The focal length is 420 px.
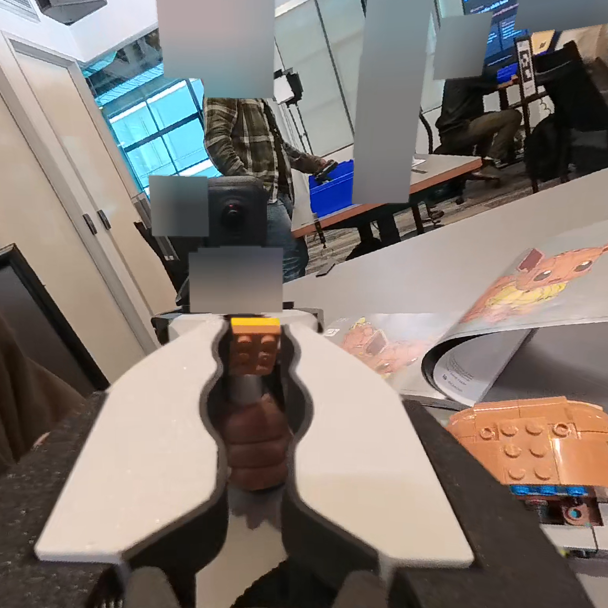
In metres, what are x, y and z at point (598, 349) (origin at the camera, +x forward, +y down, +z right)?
(0.296, 0.034, 0.187)

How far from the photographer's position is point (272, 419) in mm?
246

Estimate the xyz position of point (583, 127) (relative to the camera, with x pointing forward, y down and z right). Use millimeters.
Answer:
(2155, -746, 1214)

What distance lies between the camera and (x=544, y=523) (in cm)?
16.7

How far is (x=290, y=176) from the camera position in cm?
254.1

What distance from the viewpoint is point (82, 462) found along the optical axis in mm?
70

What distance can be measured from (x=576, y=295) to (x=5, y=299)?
70.7cm

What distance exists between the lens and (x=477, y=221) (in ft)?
2.130

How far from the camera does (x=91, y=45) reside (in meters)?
3.949

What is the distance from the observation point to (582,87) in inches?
78.57

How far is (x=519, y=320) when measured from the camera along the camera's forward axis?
23.3 centimetres

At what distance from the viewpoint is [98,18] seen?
387.0 centimetres

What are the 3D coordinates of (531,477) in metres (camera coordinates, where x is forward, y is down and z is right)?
(0.152, 0.063, 0.079)
